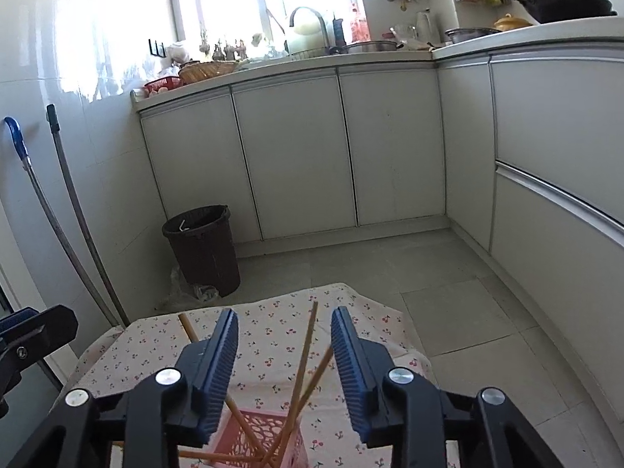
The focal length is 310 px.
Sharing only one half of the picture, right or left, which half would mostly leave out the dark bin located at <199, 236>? right
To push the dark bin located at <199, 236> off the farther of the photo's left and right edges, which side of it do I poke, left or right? left
